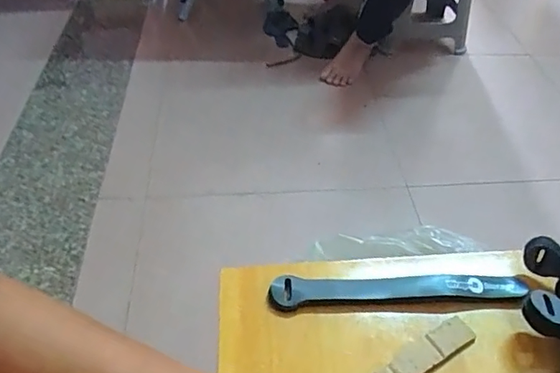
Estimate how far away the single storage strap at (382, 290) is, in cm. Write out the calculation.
Opposite edges: (268, 294), (530, 290)
Real size: about 20.2 cm
Size in the image = sqrt((530 - 268)^2 + (294 - 290)^2) = 262 px
Focal length: about 500 px
Depth = focal length * real size / size in the image = 500 * 20.2 / 262 = 38.5 cm
